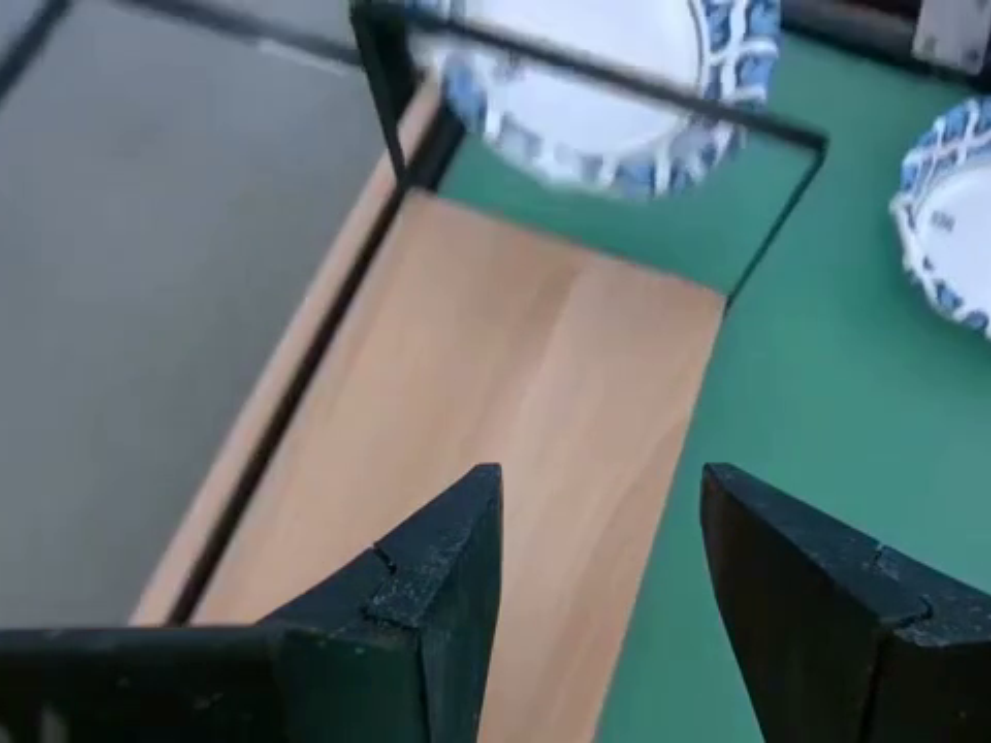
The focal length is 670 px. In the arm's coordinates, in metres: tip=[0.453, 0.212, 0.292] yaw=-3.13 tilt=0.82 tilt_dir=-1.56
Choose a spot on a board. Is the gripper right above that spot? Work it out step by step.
Board: at (519, 393)
Spot straight below the gripper: (568, 645)
Error right in the image ≈ -0.025 m
Error up in the image ≈ 0.128 m
Image right, in the arm's axes = (cos(yaw), sin(yaw)) = (cos(-3.13), sin(-3.13)) = (-1.000, -0.012)
Image up, in the arm's axes = (-sin(yaw), cos(yaw)) = (0.012, -1.000)
Move = error right × image right + error up × image up = -0.025 × (-1.000, -0.012) + 0.128 × (0.012, -1.000) = (0.027, -0.128) m
Goal = tip + move = (0.453, 0.212) + (0.027, -0.128) = (0.480, 0.084) m
Length of the move = √(0.027² + (-0.128)²) = 0.131 m
Lined up (within 0.02 m)? 0.131 ≥ 0.02, so no
